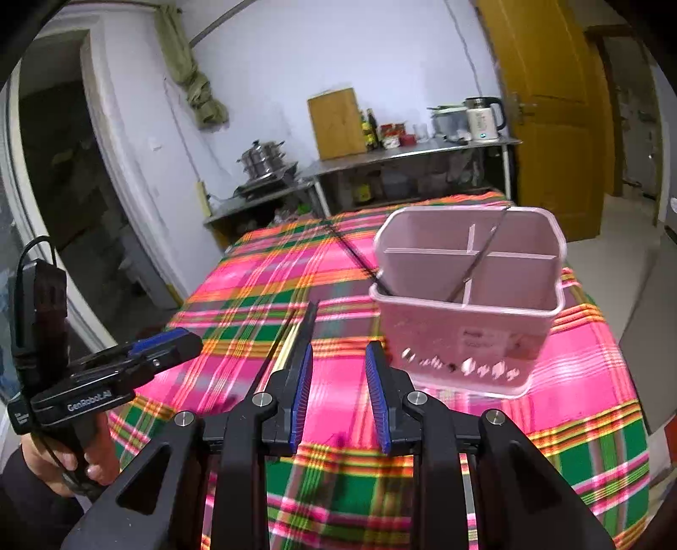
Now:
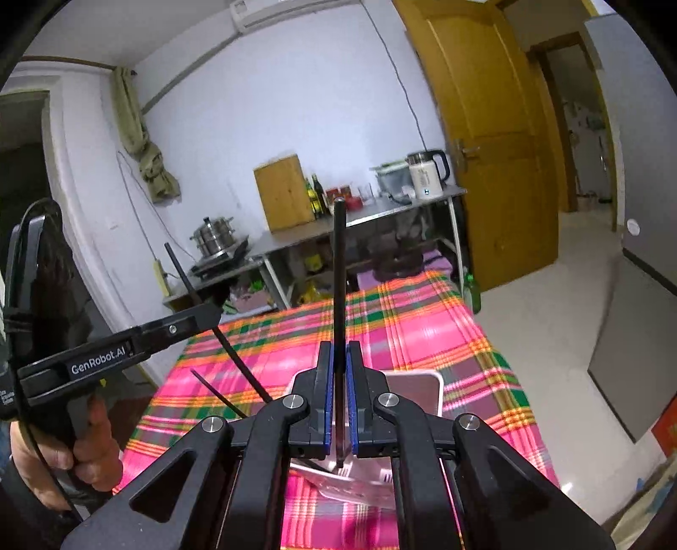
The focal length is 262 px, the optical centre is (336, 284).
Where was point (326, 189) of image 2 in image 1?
[380, 124]
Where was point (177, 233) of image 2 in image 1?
[223, 158]
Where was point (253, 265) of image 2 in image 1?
[302, 186]
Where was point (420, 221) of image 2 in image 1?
[472, 166]
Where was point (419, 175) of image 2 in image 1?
[477, 119]
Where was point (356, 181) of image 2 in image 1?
[412, 120]
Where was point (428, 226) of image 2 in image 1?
[479, 173]
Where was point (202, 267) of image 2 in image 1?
[248, 187]
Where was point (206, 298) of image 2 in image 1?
[247, 220]
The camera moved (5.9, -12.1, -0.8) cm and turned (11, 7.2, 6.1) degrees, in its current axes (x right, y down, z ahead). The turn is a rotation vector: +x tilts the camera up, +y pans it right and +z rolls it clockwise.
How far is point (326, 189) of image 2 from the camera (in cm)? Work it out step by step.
Match in image 1: (380, 124)
Lens distortion: too large to triangulate
Depth ≈ 157.5 cm
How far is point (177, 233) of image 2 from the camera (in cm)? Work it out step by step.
Match in image 1: (223, 158)
Lens distortion: too large to triangulate
Depth ≈ 161.4 cm
